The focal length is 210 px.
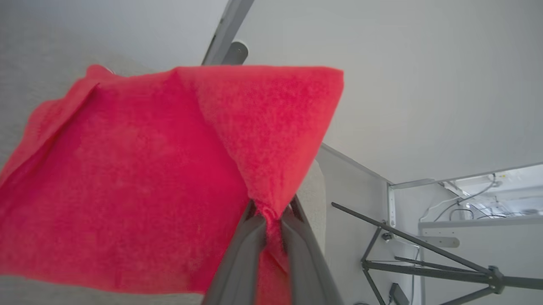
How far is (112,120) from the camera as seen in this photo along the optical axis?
15.3cm

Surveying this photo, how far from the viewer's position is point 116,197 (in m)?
0.150

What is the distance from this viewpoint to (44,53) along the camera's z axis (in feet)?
0.625

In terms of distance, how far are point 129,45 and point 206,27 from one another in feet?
0.587

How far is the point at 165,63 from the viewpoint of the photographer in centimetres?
44.6

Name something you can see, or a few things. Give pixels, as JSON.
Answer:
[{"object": "grey cushion", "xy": [312, 190]}, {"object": "garment", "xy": [127, 169]}]

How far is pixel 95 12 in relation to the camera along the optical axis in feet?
1.151

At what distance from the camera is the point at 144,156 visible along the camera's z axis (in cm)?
15.4

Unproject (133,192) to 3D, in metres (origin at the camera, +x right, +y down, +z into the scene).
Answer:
(-0.101, 0.030, 0.152)

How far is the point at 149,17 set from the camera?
1.149ft

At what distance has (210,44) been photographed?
422 mm

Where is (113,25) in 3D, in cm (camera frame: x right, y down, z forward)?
(-29.2, -23.5, 37.4)
